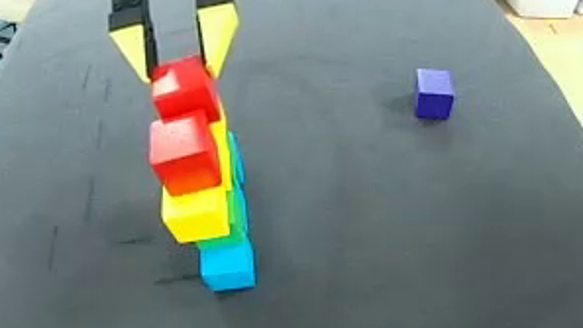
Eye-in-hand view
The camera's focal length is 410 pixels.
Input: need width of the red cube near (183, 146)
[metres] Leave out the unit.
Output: 0.033
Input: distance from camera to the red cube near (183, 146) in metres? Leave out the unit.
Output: 0.202
